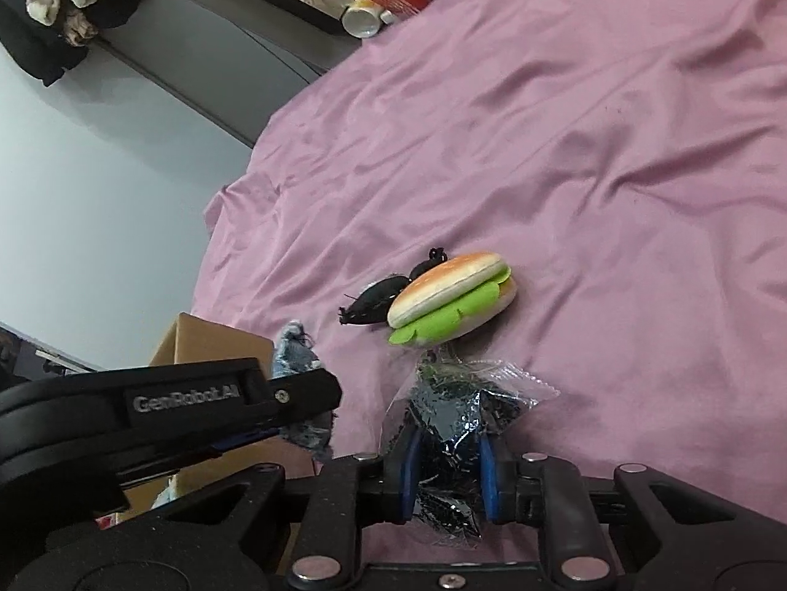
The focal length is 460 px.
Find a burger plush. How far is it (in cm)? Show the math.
Location: (464, 290)
Opposite edges: (393, 328), (510, 270)
Apparent size = √((510 - 393)² + (328 - 270)²) = 131 px
Physical size ≈ 5.8 cm
Distance = focal length · physical size / apparent size = 460 · 5.8 / 131 = 20.4 cm
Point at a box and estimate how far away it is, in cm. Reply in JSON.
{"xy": [191, 337], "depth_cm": 25.5}
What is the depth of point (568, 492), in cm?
8.1
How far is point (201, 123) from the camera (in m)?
1.319
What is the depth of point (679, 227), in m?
0.162
